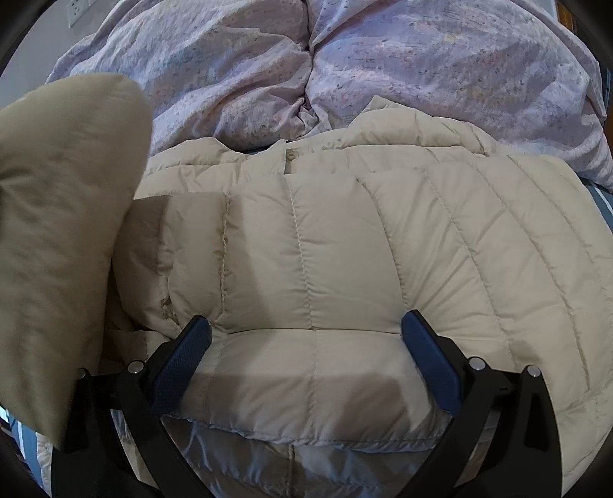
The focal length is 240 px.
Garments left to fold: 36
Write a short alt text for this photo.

A two-fingered gripper reaches toward a beige quilted puffer garment lying in front of pale purple patterned fabric.

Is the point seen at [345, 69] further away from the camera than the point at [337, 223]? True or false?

true

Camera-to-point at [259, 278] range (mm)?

About 115 millimeters from the camera.

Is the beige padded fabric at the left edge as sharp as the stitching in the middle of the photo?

No, the fabric at the left edge looks blurrier than the stitching in the middle.

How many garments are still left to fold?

There are 36 garments left to fold.

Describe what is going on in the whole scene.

A beige quilted puffer garment fills most of the view, with the two dark fingers of a gripper with blue pads pressed up against it. Part of the beige padded fabric rises close to the camera on the left. Behind it is bunched pale purple fabric with a speckled pattern, and a bit of wall shows at the top left.

